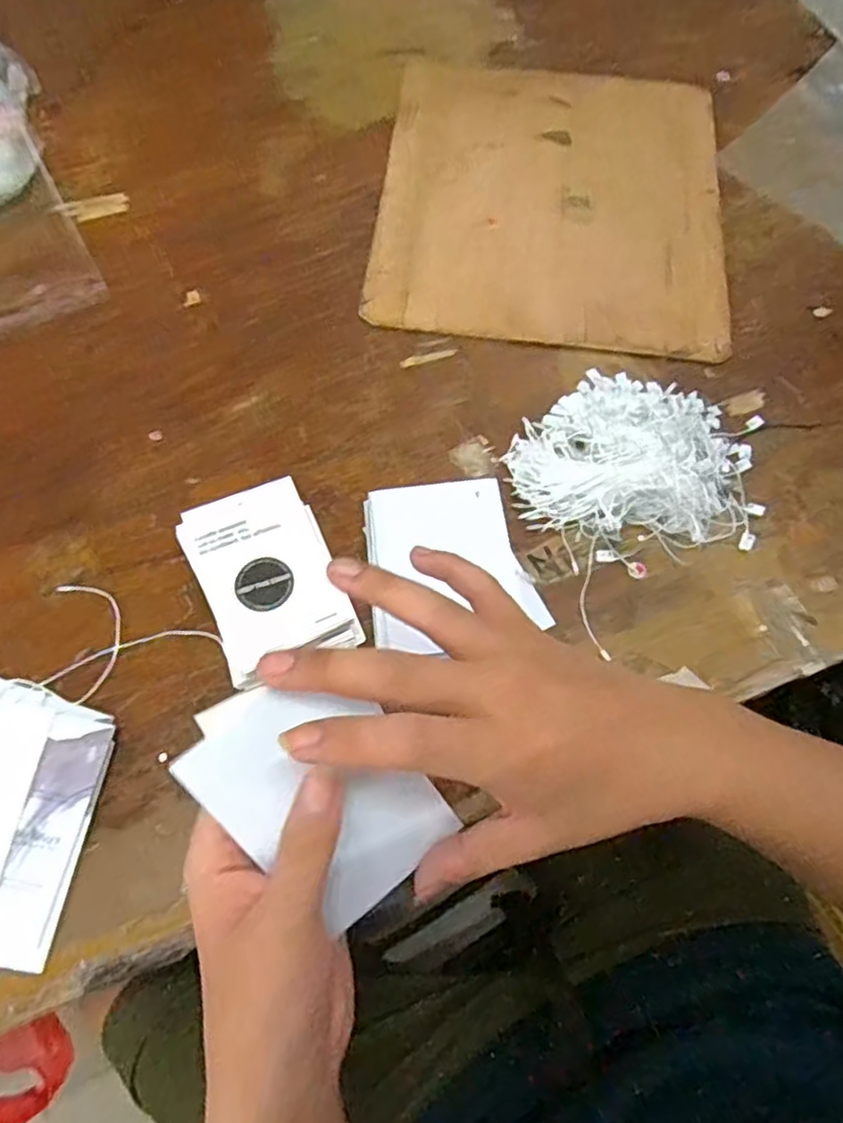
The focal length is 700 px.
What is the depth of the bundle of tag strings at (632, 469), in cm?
41.0
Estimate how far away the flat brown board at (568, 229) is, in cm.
52.1
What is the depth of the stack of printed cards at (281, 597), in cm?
37.1
